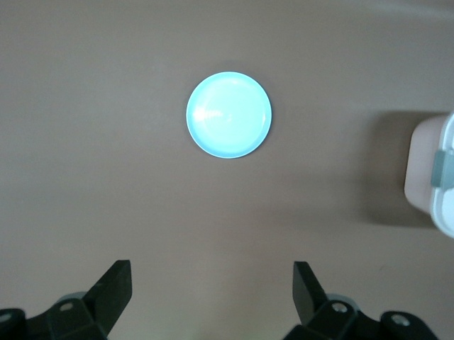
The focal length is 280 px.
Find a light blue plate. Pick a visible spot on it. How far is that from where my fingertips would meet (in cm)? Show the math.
Where the fingertips would meet: at (212, 276), depth ≈ 16.4 cm
Light blue plate: at (229, 106), depth ≈ 60.7 cm
Ahead = object depth - fingertip depth = 60.7 - 16.4 = 44.3 cm
Right of the fingertips ≈ 1.1 cm
Down from the fingertips ≈ -20.9 cm
Total distance = sqrt(ahead^2 + right^2 + down^2) = sqrt(44.3^2 + 1.1^2 + (-20.9)^2) = 49.0 cm
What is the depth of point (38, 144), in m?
0.650
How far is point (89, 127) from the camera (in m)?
0.638
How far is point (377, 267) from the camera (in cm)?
64.0
